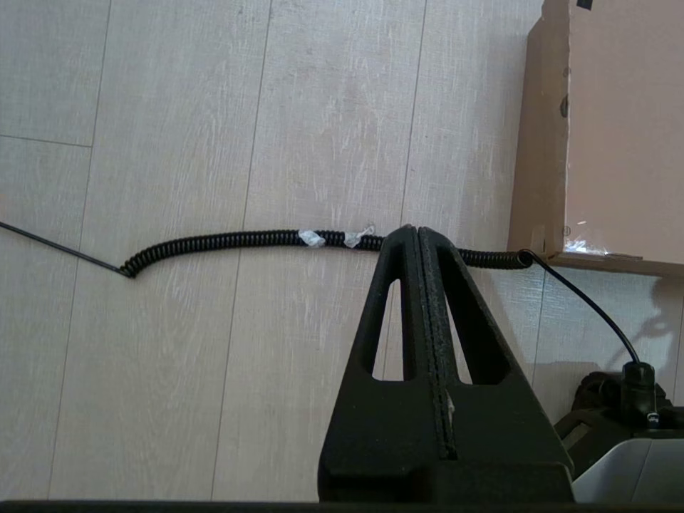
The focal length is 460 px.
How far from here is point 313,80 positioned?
658 millimetres

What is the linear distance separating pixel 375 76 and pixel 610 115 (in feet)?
1.03

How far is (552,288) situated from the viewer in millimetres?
638

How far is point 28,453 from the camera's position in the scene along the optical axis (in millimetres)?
648

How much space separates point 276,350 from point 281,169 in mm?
251

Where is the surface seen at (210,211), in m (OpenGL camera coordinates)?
(-0.179, 0.062, -0.653)

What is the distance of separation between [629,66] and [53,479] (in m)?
0.89

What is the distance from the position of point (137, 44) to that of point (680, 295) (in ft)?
2.78

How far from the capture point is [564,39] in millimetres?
522

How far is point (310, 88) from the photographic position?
2.157 ft

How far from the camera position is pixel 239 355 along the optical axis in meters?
0.65

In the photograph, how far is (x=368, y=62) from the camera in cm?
65.8

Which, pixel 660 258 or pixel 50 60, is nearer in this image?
pixel 660 258

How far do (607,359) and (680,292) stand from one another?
14.7 centimetres

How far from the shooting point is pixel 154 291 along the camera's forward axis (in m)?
0.65

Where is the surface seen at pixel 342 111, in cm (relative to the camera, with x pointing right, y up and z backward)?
(0.2, 20.4, -65.6)

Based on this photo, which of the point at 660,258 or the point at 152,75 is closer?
the point at 660,258

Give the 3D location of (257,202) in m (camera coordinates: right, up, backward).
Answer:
(-0.115, 0.074, -0.653)

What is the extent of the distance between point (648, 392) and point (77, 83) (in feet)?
2.61

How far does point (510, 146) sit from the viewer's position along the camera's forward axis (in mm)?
651
